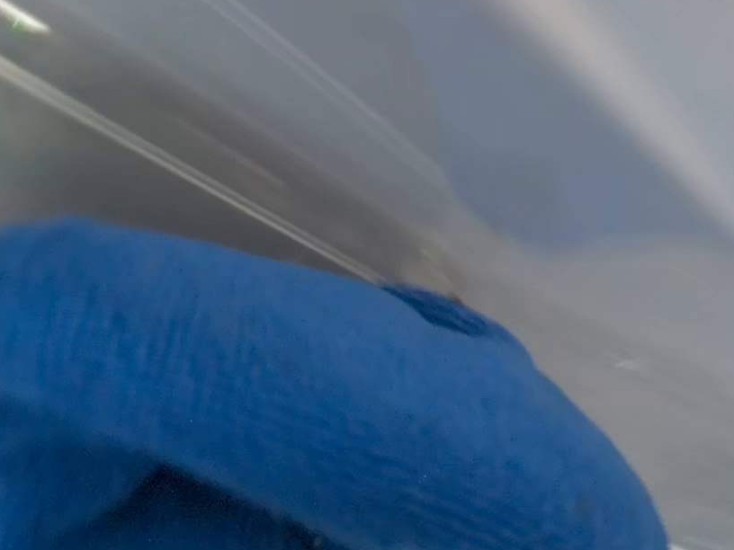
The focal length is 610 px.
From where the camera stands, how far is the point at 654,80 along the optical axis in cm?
14.4

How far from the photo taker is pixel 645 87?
143mm

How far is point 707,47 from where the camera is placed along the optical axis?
147 millimetres

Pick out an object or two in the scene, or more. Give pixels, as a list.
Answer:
- blue cloth (172,445)

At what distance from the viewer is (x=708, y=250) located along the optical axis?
0.535ft

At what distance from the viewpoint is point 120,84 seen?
10.3 cm

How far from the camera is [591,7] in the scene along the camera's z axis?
0.437ft

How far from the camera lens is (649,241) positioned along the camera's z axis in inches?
6.10

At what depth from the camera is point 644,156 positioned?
14.8 cm
